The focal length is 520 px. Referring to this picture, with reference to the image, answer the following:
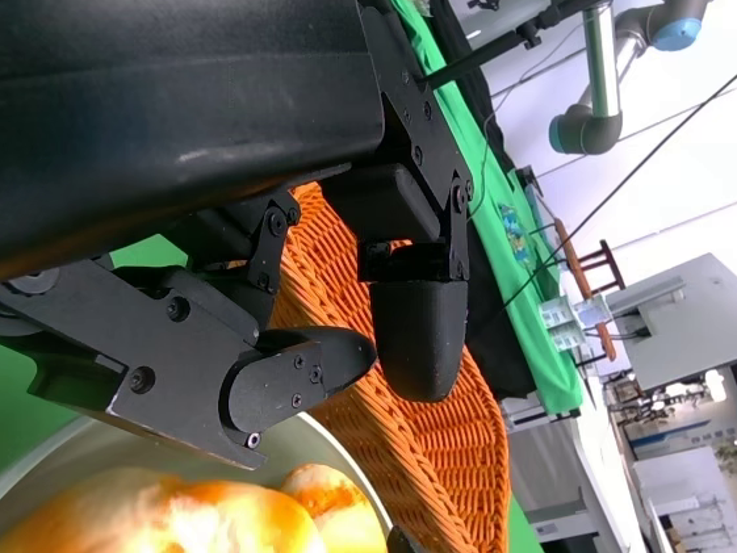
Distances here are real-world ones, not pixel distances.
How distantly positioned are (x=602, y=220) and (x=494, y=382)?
114.9 cm

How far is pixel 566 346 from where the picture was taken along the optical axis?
970mm

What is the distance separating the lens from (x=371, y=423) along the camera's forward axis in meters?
0.27

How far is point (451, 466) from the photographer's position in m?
0.43

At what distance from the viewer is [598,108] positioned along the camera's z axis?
4.292ft

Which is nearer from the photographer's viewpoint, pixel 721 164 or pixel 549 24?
pixel 549 24

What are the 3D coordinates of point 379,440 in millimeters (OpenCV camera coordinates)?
(6, 90, 280)

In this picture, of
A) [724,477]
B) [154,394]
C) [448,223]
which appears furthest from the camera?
[724,477]

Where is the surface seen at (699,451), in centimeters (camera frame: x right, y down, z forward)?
(316.8, 167.3, 468.4)

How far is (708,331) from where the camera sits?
1.21 m

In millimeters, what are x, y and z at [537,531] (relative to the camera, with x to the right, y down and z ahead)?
(393, 592, 1154)

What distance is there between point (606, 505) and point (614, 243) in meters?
1.10

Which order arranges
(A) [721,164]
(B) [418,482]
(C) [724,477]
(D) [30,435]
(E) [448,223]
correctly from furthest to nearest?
(C) [724,477], (A) [721,164], (B) [418,482], (D) [30,435], (E) [448,223]

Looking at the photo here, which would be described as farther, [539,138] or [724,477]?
[724,477]

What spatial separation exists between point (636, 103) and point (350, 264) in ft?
5.47

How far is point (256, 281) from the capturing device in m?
0.14

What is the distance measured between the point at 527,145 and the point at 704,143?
1.915 ft

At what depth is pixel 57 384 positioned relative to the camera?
0.322ft

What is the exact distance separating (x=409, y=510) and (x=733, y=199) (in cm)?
193.8

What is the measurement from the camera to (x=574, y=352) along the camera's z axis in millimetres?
1052

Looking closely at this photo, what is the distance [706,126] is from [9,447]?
2.00 metres

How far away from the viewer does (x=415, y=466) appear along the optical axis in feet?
0.91
